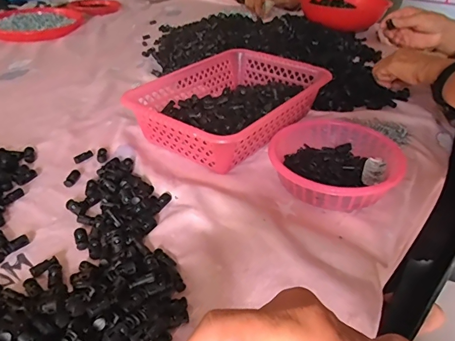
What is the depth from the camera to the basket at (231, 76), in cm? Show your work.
Edge pixels: (151, 142), (325, 69)
Actual size parallel to the image plane ~ 31.1 cm
Size in the image = sqrt((325 - 151)**2 + (142 - 69)**2) = 189 px
Focal length ~ 400 px
Depth = focal length * actual size / size in the image = 400 * 31.1 / 189 = 65.8 cm
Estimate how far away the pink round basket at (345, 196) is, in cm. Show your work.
Edge pixels: (268, 147), (403, 177)
Actual size parallel to the image plane ~ 18.2 cm
Size in the image = sqrt((403 - 268)**2 + (177 - 147)**2) = 138 px
Depth = focal length * actual size / size in the image = 400 * 18.2 / 138 = 52.8 cm
